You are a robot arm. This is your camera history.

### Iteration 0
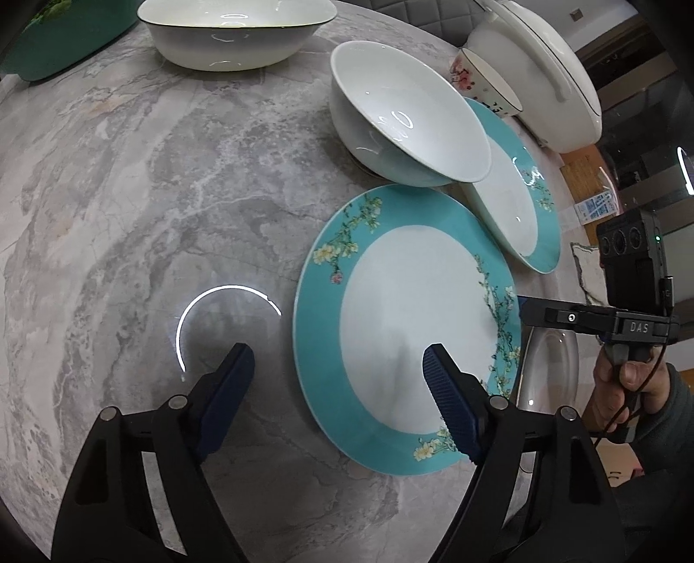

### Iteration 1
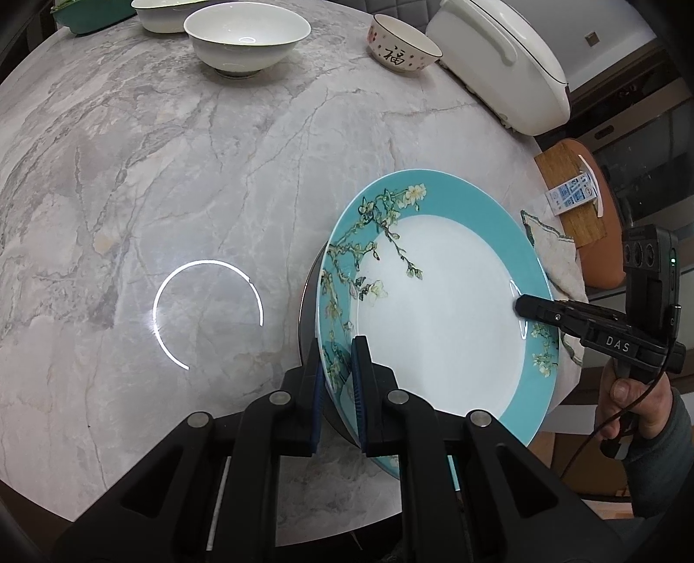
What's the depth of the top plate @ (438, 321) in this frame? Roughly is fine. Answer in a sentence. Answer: I'd say 17 centimeters.
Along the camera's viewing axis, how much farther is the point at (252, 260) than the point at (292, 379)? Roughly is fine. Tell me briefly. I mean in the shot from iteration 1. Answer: By about 10 centimeters.
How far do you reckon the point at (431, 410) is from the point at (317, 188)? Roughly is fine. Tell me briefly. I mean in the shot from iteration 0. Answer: Close to 17 centimeters.
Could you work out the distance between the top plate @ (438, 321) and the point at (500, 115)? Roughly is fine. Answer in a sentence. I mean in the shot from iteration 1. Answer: I'd say 58 centimeters.
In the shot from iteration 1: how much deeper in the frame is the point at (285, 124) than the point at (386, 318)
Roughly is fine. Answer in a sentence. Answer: My estimate is 7 centimeters.
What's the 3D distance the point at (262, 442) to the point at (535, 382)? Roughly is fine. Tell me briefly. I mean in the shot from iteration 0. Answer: approx 27 centimeters
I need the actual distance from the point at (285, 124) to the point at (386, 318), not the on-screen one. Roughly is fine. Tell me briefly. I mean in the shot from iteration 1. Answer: Looks like 21 centimeters.
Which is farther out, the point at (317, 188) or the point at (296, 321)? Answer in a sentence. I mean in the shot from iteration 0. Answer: The point at (317, 188) is the more distant one.
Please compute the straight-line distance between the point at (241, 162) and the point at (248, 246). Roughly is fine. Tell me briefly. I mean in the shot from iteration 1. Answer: Best guess: 8 centimeters.
